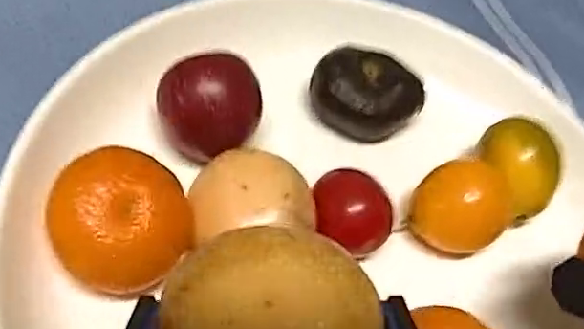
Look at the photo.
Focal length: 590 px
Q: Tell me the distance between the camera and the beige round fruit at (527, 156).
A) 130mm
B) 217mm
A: B) 217mm
